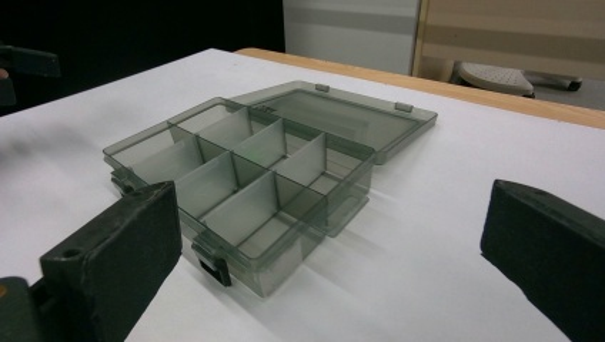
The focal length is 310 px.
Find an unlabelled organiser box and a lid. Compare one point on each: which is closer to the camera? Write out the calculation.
Unlabelled organiser box: pixel (270, 174), depth ≈ 22.1 cm
Lid: pixel (373, 121), depth ≈ 34.6 cm
Comparison: 22.1 < 34.6
Answer: unlabelled organiser box
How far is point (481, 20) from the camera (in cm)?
114.0
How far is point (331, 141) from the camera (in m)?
0.261
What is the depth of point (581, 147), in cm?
28.1
